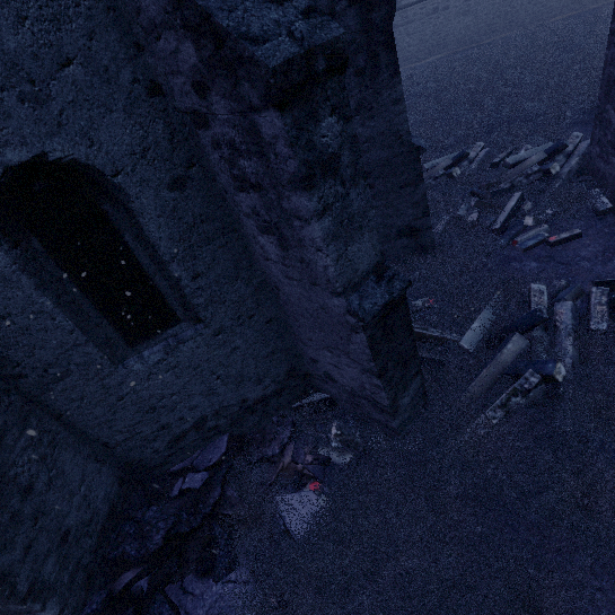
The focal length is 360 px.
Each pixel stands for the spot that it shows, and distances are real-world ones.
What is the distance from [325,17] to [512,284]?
4311 mm

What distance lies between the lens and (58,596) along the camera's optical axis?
123 inches

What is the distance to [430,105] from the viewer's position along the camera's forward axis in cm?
1338

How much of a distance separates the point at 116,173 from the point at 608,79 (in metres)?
7.95

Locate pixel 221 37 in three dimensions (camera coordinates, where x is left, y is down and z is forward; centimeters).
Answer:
(49, -153, 208)

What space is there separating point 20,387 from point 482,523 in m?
4.66

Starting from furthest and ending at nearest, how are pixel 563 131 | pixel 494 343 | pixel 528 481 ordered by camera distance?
pixel 563 131
pixel 494 343
pixel 528 481

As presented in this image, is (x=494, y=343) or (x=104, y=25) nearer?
(x=104, y=25)

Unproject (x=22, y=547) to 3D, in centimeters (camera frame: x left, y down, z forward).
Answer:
(238, 201, 295)

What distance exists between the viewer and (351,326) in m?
3.26

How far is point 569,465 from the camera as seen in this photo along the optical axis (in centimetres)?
352

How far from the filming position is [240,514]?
3.97 metres

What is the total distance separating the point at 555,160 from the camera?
7192mm

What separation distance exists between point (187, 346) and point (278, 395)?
145 cm

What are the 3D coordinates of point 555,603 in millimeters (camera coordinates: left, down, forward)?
(-1925, 2295, 2768)

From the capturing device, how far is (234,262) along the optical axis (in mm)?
3579

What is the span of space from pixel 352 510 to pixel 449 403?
166 centimetres

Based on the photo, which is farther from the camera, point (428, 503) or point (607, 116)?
point (607, 116)

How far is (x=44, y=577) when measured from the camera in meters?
3.06

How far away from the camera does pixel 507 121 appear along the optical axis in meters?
10.9

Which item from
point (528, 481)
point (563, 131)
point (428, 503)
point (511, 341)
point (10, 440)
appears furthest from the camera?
point (563, 131)

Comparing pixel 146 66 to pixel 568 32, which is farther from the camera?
pixel 568 32

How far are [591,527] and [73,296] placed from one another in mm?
4943
